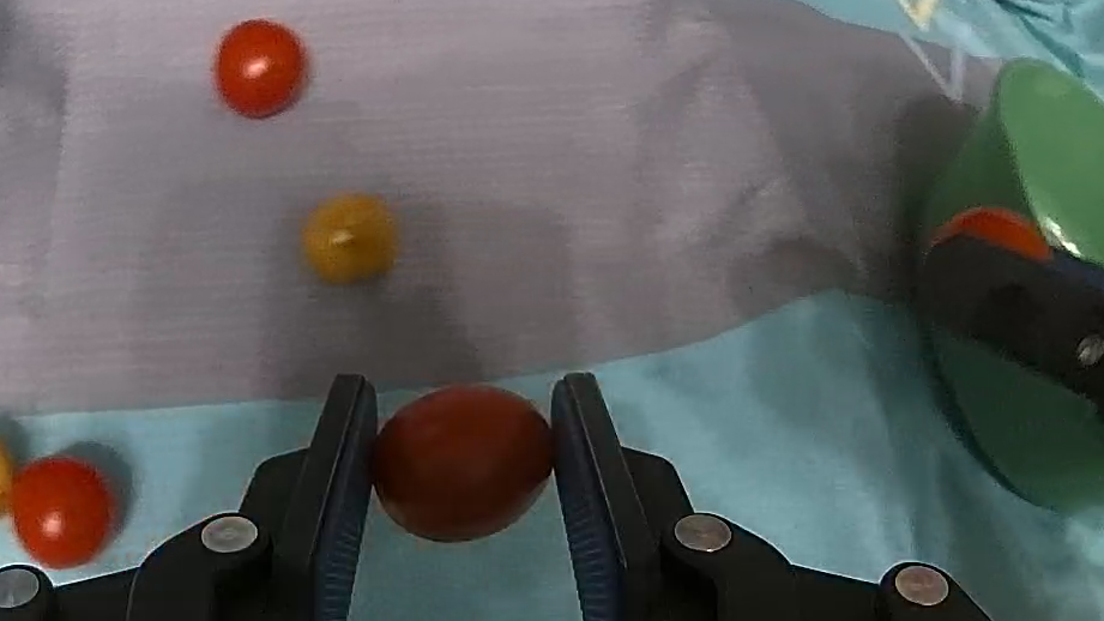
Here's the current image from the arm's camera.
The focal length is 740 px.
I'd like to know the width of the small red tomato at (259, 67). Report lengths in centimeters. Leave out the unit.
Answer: 3.2
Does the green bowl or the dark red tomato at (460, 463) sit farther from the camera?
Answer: green bowl
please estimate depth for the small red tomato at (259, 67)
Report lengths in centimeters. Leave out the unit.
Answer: 22.6
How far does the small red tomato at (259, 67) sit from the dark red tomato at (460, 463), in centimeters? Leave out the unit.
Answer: 16.0
